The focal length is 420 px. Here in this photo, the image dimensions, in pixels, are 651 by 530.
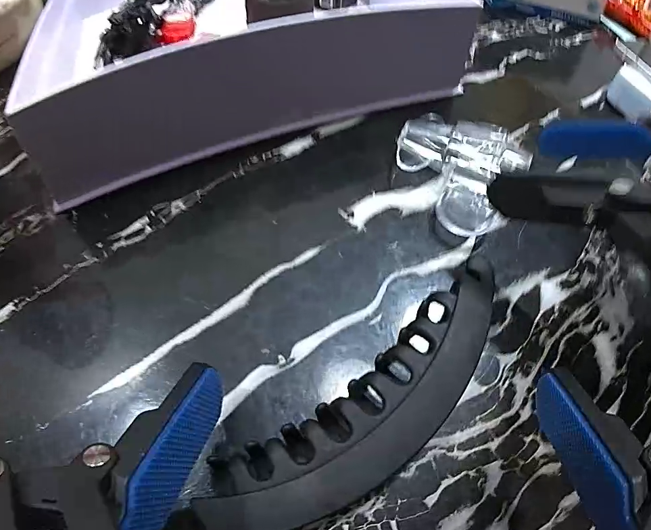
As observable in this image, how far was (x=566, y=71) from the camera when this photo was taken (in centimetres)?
24.1

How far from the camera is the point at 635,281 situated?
0.500 ft

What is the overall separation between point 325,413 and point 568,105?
0.233 m

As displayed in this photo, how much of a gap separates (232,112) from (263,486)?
145 millimetres

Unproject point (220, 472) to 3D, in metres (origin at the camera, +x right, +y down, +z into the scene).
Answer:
(-0.034, 0.064, 0.115)

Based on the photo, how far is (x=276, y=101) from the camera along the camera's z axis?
174 millimetres

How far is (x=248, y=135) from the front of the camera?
183 mm

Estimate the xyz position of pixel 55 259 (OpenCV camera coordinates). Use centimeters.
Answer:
(-11.9, -0.1, 15.4)

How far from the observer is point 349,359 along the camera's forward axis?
0.449 ft

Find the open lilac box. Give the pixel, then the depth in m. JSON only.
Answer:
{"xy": [243, 78], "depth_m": 0.157}

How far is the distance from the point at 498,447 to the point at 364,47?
17.0 cm

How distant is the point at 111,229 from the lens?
0.532 feet

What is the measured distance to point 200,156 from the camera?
180 millimetres

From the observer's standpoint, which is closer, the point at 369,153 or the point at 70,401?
the point at 70,401

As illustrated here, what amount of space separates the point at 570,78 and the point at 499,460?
258 millimetres

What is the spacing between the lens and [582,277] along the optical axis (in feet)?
0.505

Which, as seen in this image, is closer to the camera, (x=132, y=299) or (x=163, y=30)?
(x=132, y=299)

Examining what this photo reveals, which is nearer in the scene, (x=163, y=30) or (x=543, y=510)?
(x=543, y=510)
